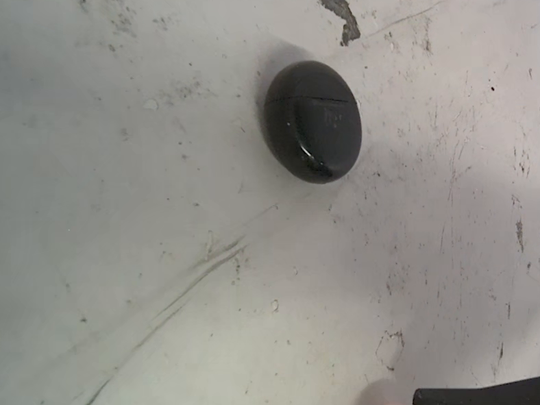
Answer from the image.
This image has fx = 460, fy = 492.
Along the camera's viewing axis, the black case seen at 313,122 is 19cm out.
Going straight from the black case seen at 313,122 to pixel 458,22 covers 22cm.
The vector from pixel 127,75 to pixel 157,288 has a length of 7cm.
